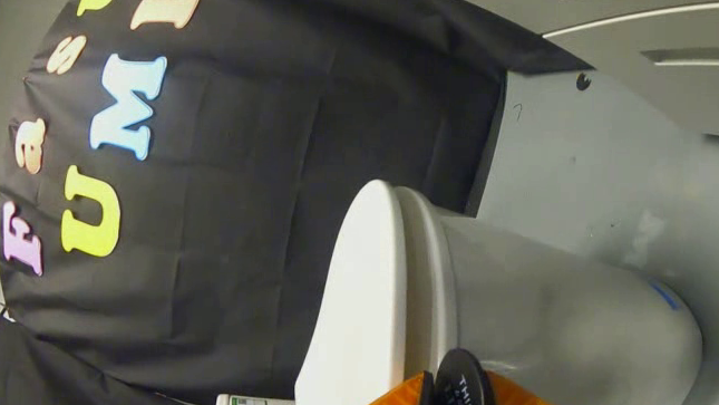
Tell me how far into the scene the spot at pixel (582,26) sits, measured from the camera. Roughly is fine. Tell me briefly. The spot at pixel (582,26) sits 20 centimeters from the camera.
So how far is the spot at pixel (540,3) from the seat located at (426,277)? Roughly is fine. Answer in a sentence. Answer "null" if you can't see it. Taking depth into account, the spot at pixel (540,3) and the seat located at (426,277) are 23 centimeters apart.
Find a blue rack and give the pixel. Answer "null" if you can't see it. null
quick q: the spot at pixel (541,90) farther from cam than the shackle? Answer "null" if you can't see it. null
